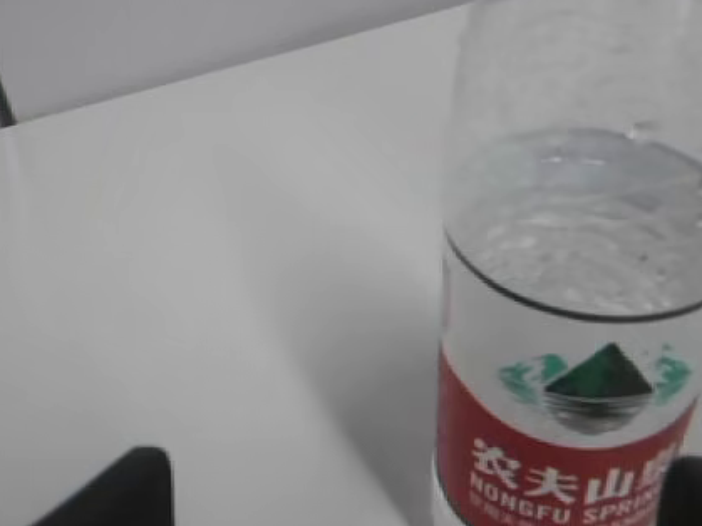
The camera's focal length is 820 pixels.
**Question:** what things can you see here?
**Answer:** there's a clear water bottle with a red and white label on a white surface, plus dark gripper tips at the bottom edge.

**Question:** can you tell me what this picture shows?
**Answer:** a close-up of a partly filled nongfu spring water bottle standing on a plain white surface, with black gripper tips poking in at the bottom.

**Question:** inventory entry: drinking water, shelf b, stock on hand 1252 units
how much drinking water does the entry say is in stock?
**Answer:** 1252 units

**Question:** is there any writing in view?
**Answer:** yes, there's some chinese and english text printed in white.

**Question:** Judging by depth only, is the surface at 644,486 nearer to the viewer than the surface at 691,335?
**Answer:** No

